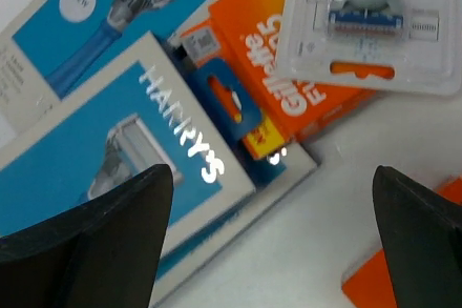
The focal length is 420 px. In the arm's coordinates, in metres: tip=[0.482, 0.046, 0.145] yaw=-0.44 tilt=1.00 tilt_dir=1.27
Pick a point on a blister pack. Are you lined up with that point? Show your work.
Blister pack: at (374, 7)
Going straight down, the gripper lands at: (304, 168)
Gap right in the picture ≈ 0.043 m
Gap up in the picture ≈ 0.089 m
Picture right, in the arm's axes = (cos(yaw), sin(yaw)) = (cos(-0.44), sin(-0.44)) = (0.905, -0.426)
Picture up, in the arm's axes = (-sin(yaw), cos(yaw)) = (0.426, 0.905)
Move = gap right * picture right + gap up * picture up = 0.043 * (0.905, -0.426) + 0.089 * (0.426, 0.905) = (0.077, 0.062) m
New position = tip + move = (0.482, 0.046) + (0.077, 0.062) = (0.559, 0.108) m
Length of the move = sqrt(0.077^2 + 0.062^2) = 0.099 m
Lined up (within 0.02 m)? 0.099 >= 0.02, so no
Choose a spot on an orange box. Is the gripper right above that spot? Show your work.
Orange box: at (366, 288)
Going straight down, the gripper lands at: (304, 168)
Gap right in the picture ≈ 0.036 m
Gap up in the picture ≈ -0.072 m
Picture right, in the arm's axes = (cos(yaw), sin(yaw)) = (cos(-0.44), sin(-0.44)) = (0.905, -0.426)
Picture up, in the arm's axes = (-sin(yaw), cos(yaw)) = (0.426, 0.905)
Move = gap right * picture right + gap up * picture up = 0.036 * (0.905, -0.426) + (-0.072) * (0.426, 0.905) = (0.002, -0.080) m
New position = tip + move = (0.482, 0.046) + (0.002, -0.080) = (0.484, -0.034) m
Length of the move = sqrt(0.002^2 + (-0.080)^2) = 0.080 m
Lined up (within 0.02 m)? 0.080 >= 0.02, so no
